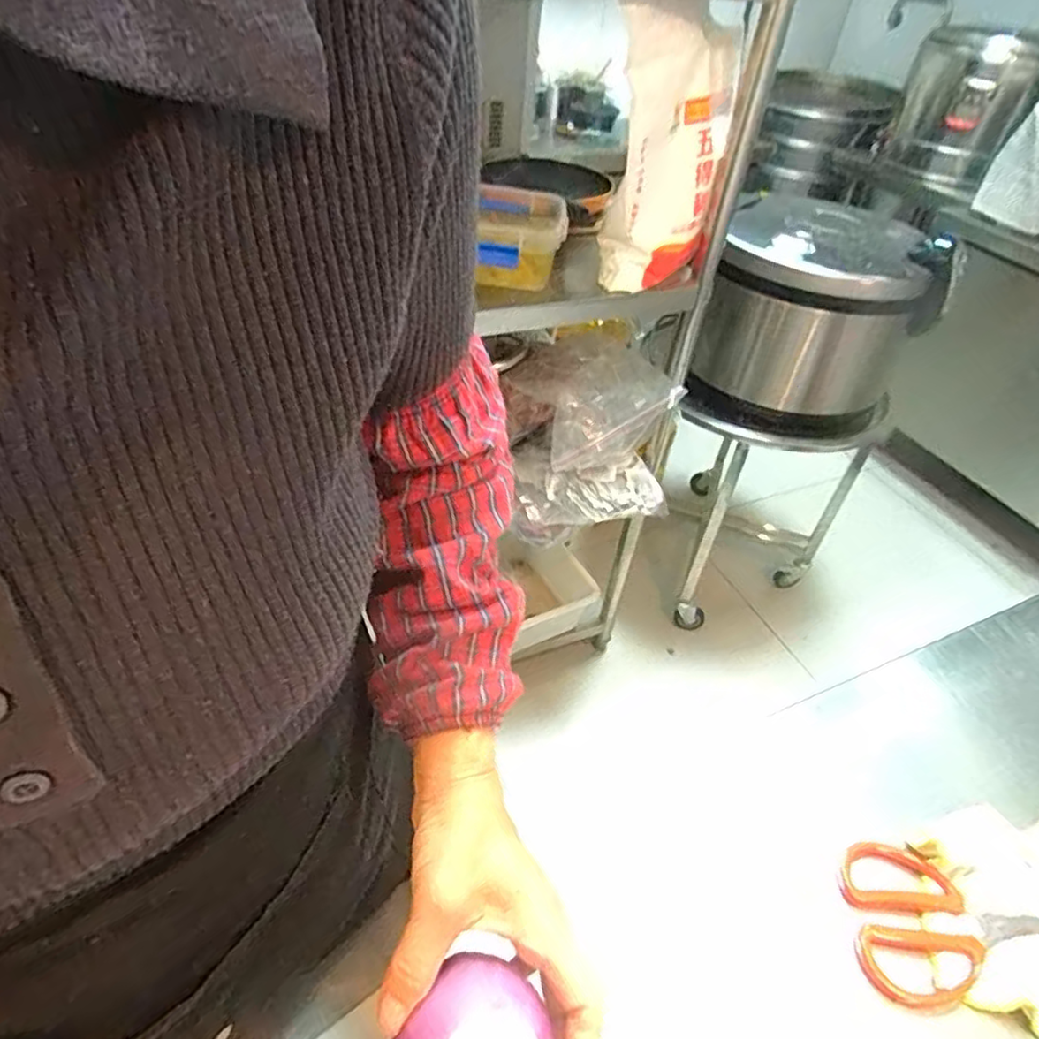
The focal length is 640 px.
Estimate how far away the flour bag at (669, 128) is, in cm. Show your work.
Endpoints: (681, 0), (654, 287)
Actual size ≈ 38.0 cm
Size in the image = √((681 - 654)² + (287 - 0)²) = 288 px
Distance = focal length × actual size / size in the image = 640 × 38.0 / 288 = 84.4 cm
